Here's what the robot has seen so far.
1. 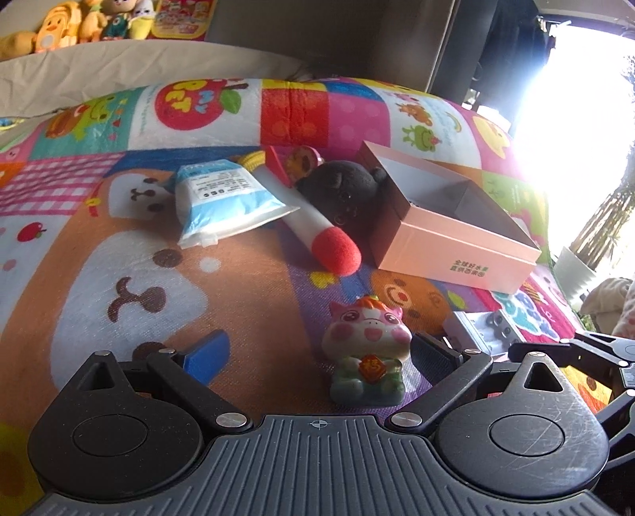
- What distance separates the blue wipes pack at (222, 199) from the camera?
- The blue wipes pack at (222, 199) appears at a camera distance of 0.209 meters.
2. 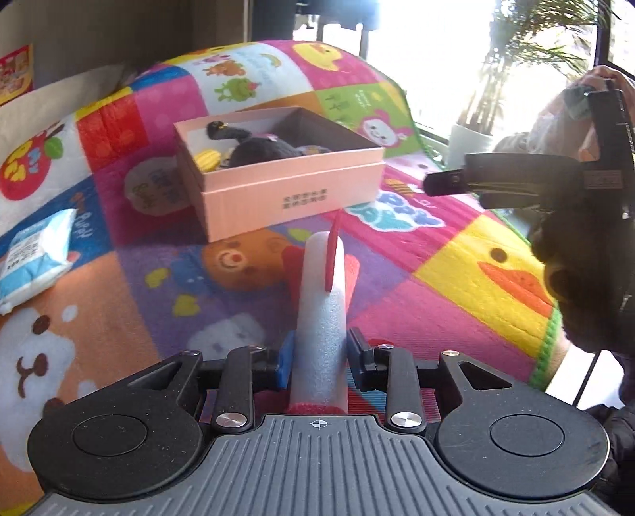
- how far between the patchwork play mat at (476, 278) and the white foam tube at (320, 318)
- The segment joining the patchwork play mat at (476, 278) and the white foam tube at (320, 318) has a length of 0.181 meters.
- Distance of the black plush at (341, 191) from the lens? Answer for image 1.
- The camera sees the black plush at (341, 191) at a depth of 0.252 meters.
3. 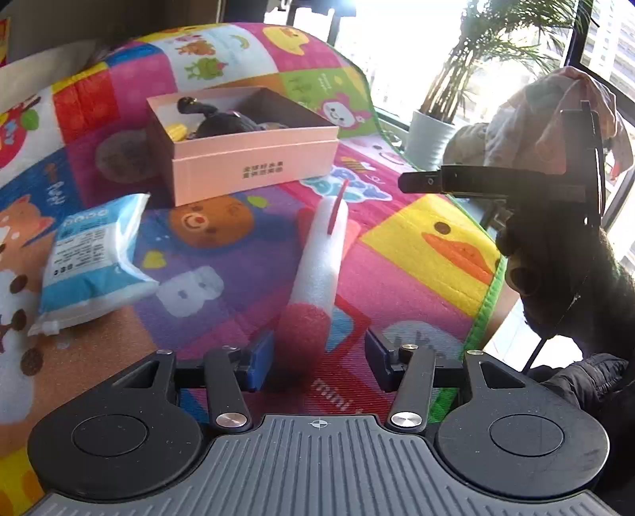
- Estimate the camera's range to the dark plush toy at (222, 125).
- Looking through the camera, the dark plush toy at (222, 125) is about 0.275 meters away.
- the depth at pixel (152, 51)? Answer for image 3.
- Pixel (152, 51) has a depth from the camera of 0.341 meters.
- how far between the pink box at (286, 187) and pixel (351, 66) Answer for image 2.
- The direct distance between the pink box at (286, 187) and pixel (351, 66) works out to 0.457 meters.
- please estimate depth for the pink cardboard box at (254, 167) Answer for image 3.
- From the look of it, the pink cardboard box at (254, 167) is 0.293 meters from the camera.
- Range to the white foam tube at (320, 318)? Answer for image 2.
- The distance from the camera to the white foam tube at (320, 318) is 0.143 meters.
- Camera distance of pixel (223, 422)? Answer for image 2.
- Pixel (223, 422) lies at roughly 0.061 meters from the camera.
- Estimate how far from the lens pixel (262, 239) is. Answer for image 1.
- Pixel (262, 239) sits 0.251 meters from the camera.
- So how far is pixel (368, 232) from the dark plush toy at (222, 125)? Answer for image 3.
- distance from pixel (368, 232) to the dark plush toy at (222, 125) is roughly 0.188 meters
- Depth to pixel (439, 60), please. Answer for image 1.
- The distance from the camera to pixel (439, 60) comes out to 0.653 meters.
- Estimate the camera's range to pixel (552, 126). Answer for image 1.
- From where the picture was taken, pixel (552, 126) is about 1.656 meters away.
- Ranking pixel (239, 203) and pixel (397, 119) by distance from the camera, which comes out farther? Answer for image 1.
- Of pixel (239, 203) and pixel (397, 119), the one farther from the camera is pixel (397, 119).
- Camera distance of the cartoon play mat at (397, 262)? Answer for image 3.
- The estimated depth of the cartoon play mat at (397, 262) from the camera is 0.266 meters.
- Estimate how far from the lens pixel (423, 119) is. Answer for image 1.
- The distance between the lens and pixel (423, 119) is 0.446 meters.
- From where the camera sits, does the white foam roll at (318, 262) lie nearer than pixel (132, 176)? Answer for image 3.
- yep
